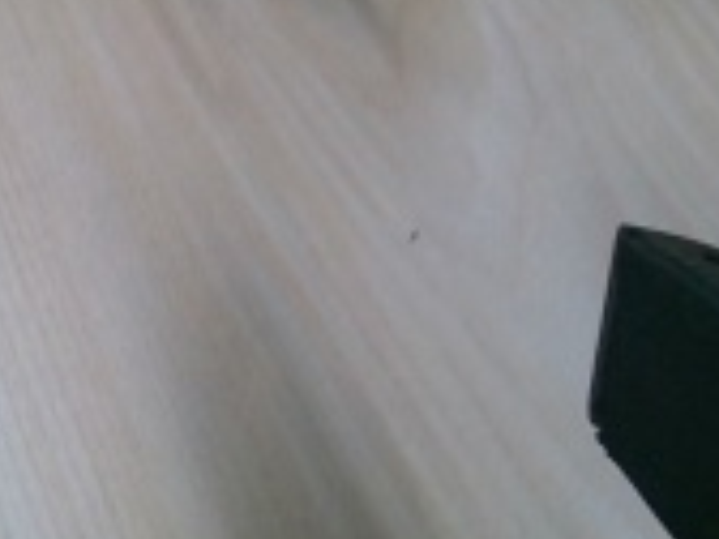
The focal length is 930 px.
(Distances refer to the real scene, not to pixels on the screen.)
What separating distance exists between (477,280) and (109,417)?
69mm

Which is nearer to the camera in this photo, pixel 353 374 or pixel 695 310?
pixel 695 310

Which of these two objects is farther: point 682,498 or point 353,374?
point 353,374

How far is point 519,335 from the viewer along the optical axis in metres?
0.168

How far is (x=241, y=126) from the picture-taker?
178mm

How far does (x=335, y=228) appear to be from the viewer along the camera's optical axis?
0.172 metres

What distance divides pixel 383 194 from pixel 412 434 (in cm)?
4.4

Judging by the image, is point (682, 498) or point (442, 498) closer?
point (682, 498)

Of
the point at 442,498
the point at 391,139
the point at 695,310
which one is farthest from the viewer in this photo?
the point at 391,139

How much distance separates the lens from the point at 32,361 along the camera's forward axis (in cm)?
16.0

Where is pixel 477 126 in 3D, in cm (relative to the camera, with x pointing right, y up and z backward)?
(2.1, 2.7, -18.0)

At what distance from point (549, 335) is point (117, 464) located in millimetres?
77

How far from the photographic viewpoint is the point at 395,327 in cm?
16.7

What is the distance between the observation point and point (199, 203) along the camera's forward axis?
17.2 centimetres

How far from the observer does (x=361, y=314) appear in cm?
16.7

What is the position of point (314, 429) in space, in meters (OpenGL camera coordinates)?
(-0.008, -0.027, -0.160)

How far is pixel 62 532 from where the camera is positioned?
15.2 centimetres

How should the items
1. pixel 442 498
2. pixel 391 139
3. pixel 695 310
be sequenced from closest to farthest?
pixel 695 310 < pixel 442 498 < pixel 391 139

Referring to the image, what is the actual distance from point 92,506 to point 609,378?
9.0cm

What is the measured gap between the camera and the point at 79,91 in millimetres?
178

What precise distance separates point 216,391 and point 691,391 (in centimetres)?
8.9

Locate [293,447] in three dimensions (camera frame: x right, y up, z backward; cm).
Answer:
(-1.2, -3.0, -15.9)
